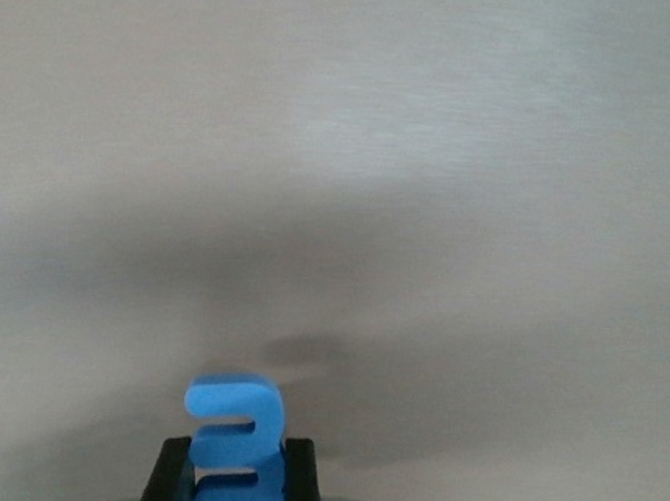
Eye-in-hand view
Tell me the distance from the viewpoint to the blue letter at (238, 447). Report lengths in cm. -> 14.6 centimeters
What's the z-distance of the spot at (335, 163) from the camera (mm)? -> 161 millimeters
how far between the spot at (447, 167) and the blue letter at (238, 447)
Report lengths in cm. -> 8.9 centimeters
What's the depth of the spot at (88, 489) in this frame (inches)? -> 6.6 inches
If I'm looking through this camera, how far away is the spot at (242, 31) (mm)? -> 156 millimeters
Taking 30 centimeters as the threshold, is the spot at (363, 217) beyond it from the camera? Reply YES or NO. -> NO
